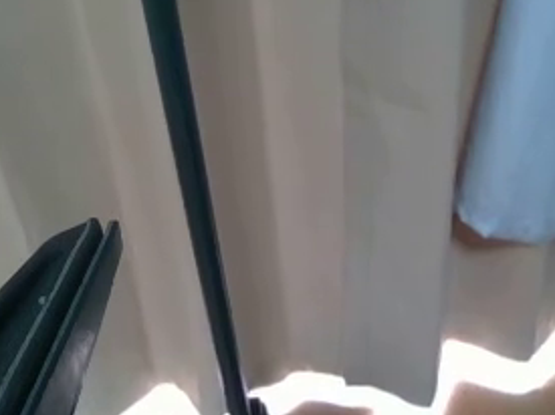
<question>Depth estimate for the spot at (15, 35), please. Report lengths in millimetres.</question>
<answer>Roughly 627 mm</answer>
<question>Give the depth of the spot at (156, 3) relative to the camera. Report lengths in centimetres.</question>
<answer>Roughly 43.4 cm</answer>
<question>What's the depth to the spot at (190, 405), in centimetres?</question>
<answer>Roughly 96.7 cm</answer>
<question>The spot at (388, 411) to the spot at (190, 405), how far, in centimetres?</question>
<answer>Roughly 29.2 cm</answer>
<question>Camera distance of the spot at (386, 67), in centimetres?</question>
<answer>Roughly 63.5 cm</answer>
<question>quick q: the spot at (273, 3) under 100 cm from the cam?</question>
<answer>Yes</answer>
